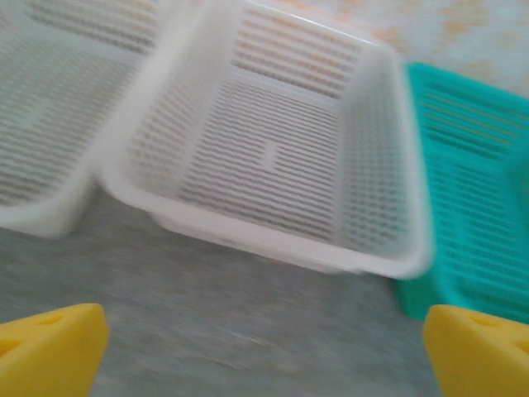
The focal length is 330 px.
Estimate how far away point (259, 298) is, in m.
0.31
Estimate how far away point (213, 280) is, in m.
0.31
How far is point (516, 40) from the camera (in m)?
0.42
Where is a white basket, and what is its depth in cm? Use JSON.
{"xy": [267, 142], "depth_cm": 42.0}
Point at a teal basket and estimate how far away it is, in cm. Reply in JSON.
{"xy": [473, 123], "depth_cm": 47.3}
